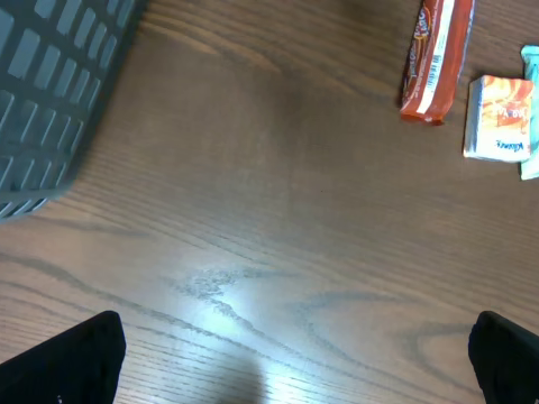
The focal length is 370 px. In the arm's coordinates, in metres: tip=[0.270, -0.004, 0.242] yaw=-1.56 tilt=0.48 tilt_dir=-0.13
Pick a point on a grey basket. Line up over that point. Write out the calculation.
Grey basket: at (29, 54)
Going straight down, the gripper lands at: (275, 242)
Error right in the image ≈ -0.142 m
Error up in the image ≈ 0.117 m
Image right, in the arm's axes = (cos(yaw), sin(yaw)) = (cos(-1.56), sin(-1.56)) = (0.011, -1.000)
Image up, in the arm's axes = (-sin(yaw), cos(yaw)) = (1.000, 0.011)
Move = error right · image right + error up · image up = -0.142 · (0.011, -1.000) + 0.117 · (1.000, 0.011) = (0.115, 0.143) m
Goal = tip + move = (0.270, -0.004) + (0.115, 0.143) = (0.385, 0.139) m
Length of the move = √(0.115² + 0.143²) = 0.184 m
Lined up before the move (within 0.02 m)? 0.184 ≥ 0.02, so no
